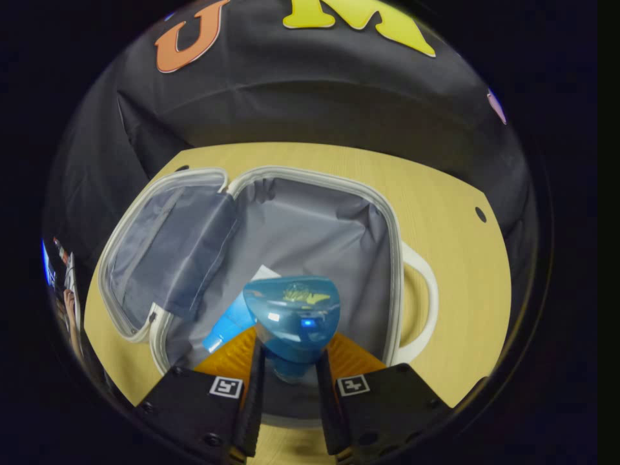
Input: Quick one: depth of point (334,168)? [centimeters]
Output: Roughly 43.9 cm.
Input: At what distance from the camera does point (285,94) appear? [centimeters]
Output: Roughly 42.6 cm.
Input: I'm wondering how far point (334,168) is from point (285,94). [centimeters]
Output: Roughly 26.0 cm.
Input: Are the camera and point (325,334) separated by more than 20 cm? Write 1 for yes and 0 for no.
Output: 0
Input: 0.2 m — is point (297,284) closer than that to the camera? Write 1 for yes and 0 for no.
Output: 1
